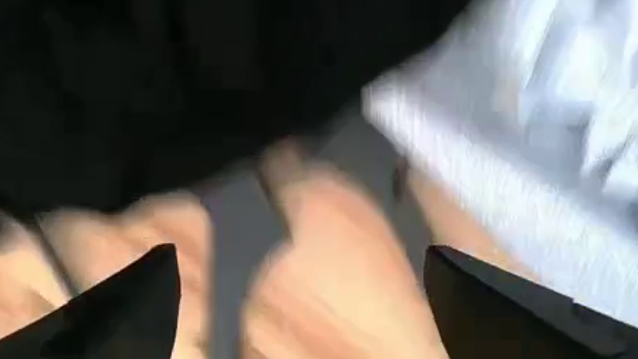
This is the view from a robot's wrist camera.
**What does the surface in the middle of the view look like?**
It looks like a plain dark grey surface, though the view is very blurry.

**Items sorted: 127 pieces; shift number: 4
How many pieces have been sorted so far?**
So far, 127 pieces have been sorted.

**How far in front of the tool tip does the spot at pixel (584, 115) sit along the tool axis, ignoring sideways offset?**
8.3 cm.

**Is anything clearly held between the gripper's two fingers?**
Nothing clearly held

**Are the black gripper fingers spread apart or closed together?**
Spread apart

